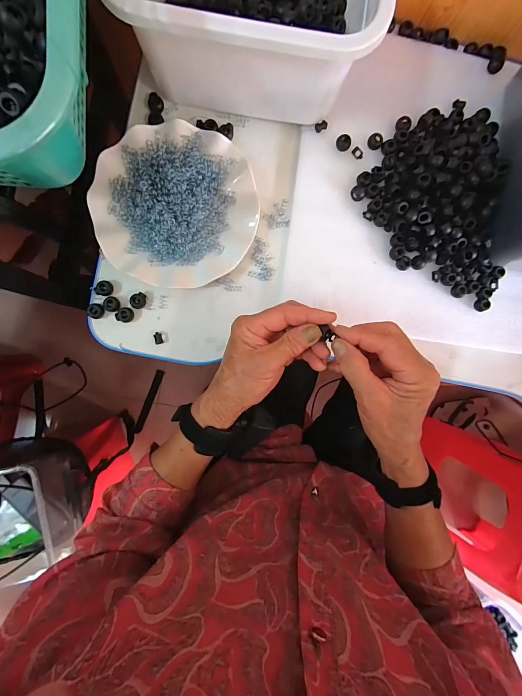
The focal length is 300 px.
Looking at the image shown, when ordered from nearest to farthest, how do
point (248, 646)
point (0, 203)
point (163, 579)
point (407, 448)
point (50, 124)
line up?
point (50, 124)
point (248, 646)
point (163, 579)
point (407, 448)
point (0, 203)

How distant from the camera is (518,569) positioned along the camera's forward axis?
2.140 ft

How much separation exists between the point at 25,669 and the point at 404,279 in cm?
47.8

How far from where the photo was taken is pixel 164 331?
14.39 inches

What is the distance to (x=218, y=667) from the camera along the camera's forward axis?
0.19 metres

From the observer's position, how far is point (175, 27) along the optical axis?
24.8 cm

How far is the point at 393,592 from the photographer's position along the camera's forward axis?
11.28 inches

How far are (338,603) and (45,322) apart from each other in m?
1.10

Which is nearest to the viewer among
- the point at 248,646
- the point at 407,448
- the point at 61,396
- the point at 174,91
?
the point at 248,646

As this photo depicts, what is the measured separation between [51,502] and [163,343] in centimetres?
44.2

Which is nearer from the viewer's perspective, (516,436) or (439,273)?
(439,273)

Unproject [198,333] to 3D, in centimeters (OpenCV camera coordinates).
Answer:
(-7.7, -1.8, 37.6)

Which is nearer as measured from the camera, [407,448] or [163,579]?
[163,579]

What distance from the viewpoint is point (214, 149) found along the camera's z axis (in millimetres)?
352

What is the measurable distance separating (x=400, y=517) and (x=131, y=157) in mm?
486

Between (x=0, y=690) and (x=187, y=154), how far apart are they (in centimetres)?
45.1

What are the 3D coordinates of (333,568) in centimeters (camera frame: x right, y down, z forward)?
(7.0, 21.0, 28.9)

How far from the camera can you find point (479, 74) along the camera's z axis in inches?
15.57

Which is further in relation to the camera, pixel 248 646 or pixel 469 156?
pixel 469 156

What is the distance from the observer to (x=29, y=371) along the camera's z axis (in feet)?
2.98

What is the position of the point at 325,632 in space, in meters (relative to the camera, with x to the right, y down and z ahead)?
(0.047, 0.209, 0.222)

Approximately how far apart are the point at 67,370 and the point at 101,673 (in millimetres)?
998

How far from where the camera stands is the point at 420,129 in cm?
37.9
